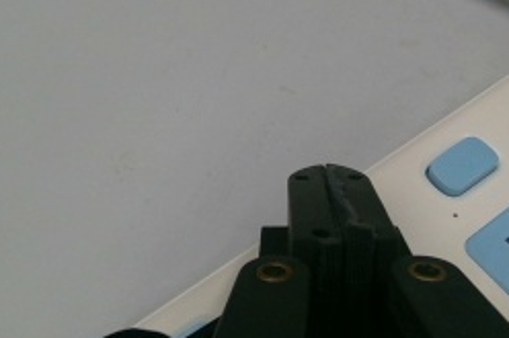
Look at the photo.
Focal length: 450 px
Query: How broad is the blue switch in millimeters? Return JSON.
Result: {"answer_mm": 11}
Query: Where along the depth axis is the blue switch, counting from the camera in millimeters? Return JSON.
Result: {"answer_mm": 111}
